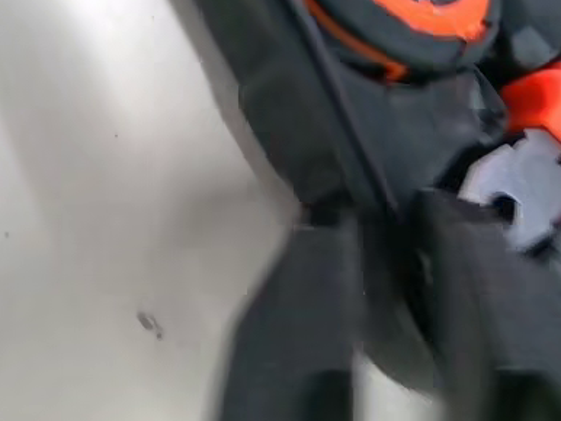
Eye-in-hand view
Need depth of pixel x=324, y=142 from the camera. Report lengths in cm. Leave out the unit. Answer: 10.2
what's the gap in depth from pixel x=339, y=235 to pixel x=457, y=19
Report lengths in cm. Leave out the unit. Answer: 3.1
Determine whether pixel x=257, y=180 is positioned at a distance of less than 9.5 cm from the camera. Answer yes or no. Answer: no
Is pixel x=48, y=129 less than 19 cm away from where the picture was taken? Answer yes or no. Answer: yes
Is it the case that pixel x=260, y=10 is closer to the camera than pixel x=544, y=321? Answer yes or no. Answer: no
If you stretched a string from pixel x=339, y=235 straight to pixel x=260, y=10, how long would it be (cm)? Leave out the unit. Answer: 4.4
